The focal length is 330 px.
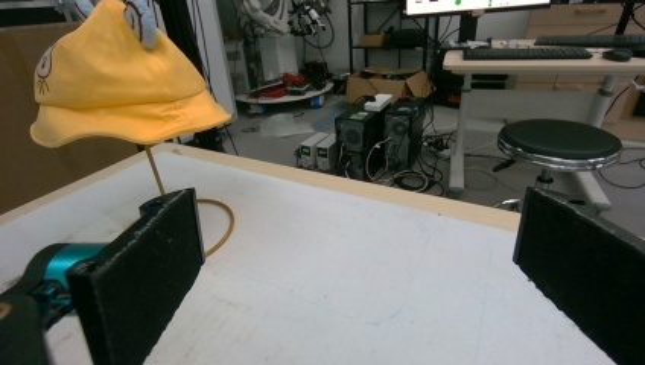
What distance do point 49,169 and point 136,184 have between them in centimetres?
153.8

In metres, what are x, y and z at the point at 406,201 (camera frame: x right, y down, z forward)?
(0.126, 0.030, 0.496)

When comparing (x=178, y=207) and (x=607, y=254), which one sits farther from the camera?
(x=178, y=207)

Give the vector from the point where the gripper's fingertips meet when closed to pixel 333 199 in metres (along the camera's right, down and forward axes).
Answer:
(0.008, 0.021, 0.392)

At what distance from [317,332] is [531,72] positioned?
1.270m

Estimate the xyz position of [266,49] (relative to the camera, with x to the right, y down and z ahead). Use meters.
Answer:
(-0.516, -1.225, 3.055)

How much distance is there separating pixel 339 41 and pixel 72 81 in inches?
130.62

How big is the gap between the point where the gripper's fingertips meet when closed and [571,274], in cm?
6.3

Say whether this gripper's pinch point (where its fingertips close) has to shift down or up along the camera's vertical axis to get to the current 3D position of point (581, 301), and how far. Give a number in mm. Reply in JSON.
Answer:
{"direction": "down", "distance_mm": 16}

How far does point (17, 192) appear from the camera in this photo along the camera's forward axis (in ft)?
5.337

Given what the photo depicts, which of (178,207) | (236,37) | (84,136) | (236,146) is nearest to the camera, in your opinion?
(178,207)

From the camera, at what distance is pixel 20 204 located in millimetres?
1649

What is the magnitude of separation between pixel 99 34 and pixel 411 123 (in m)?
1.606

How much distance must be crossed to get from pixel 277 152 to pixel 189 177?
1654mm

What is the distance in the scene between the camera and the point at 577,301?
6.4 cm

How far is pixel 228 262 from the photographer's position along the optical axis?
402mm

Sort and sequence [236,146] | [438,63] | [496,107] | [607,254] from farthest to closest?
[438,63], [236,146], [496,107], [607,254]

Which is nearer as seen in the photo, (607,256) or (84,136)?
(607,256)

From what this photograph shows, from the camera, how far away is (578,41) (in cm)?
131.4

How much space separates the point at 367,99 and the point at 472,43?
0.569 metres

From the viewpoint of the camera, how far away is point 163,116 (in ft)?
1.017

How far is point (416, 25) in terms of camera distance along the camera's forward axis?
9.224 ft

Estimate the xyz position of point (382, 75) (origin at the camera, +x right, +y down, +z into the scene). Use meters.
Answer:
(0.495, -0.882, 2.739)

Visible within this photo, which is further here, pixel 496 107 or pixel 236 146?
pixel 236 146

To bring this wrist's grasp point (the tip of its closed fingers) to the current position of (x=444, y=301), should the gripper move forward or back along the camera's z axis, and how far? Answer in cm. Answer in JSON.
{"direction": "forward", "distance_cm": 21.6}

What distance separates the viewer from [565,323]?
0.979ft

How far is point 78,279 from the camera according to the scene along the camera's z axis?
54 millimetres
